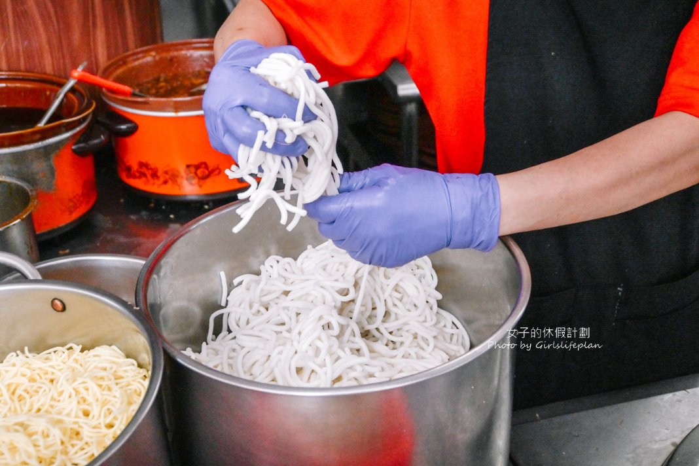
- The orange pot at (167,125) and the purple latex glove at (409,213): which of them is farther from the lens?
Options: the orange pot | the purple latex glove
- the orange pot
- How far away does the metal pot rim at (328,391) sit from the point where this was shot?
Options: 152.5 inches | 29.9 inches | 88.5 inches | 51.4 inches
- 29.9 inches
- The surface at (44,300) or the surface at (605,344): which one is nearer the camera?
Options: the surface at (605,344) | the surface at (44,300)
- the surface at (44,300)
- Based on this photo, what's the distance between the orange pot at (167,125) and the surface at (605,344)?
Options: 24.5 inches | 48.3 inches | 95.5 inches | 188.9 inches
- 24.5 inches
- At what distance from the camera does the surface at (75,161) appear?
Options: 22.2 inches | 46.8 inches
- 46.8 inches
